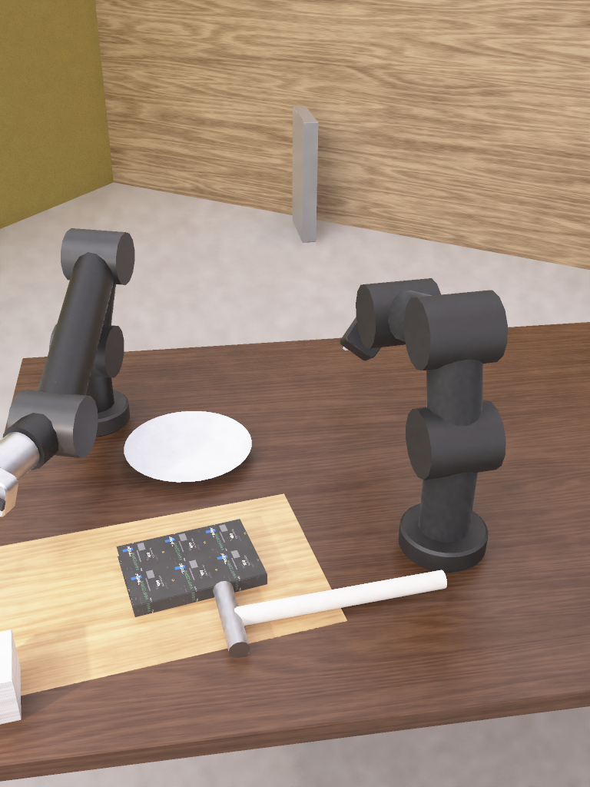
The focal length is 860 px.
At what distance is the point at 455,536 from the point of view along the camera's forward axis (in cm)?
119.6

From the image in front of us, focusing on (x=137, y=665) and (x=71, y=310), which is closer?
(x=137, y=665)

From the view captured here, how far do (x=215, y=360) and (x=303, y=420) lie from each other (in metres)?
0.28

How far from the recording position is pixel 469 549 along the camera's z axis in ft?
3.90

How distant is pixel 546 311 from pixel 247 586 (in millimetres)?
2723

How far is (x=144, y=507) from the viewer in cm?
131.9

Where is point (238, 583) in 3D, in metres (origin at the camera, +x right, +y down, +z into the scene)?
(-0.076, 0.254, 1.156)

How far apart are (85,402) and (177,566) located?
264 mm

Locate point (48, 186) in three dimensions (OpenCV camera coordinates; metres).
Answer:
(-1.314, -1.105, 4.615)

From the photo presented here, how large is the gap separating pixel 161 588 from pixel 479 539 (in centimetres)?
44.2

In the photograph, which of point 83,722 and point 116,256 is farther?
point 116,256

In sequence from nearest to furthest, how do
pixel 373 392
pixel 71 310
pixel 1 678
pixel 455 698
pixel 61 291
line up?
1. pixel 1 678
2. pixel 455 698
3. pixel 71 310
4. pixel 373 392
5. pixel 61 291

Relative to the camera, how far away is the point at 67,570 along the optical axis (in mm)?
1196

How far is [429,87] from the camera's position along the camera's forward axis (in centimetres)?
394.8

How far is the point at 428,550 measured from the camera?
118.7cm

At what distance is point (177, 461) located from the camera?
1.42 metres

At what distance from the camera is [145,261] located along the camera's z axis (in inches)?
158.29
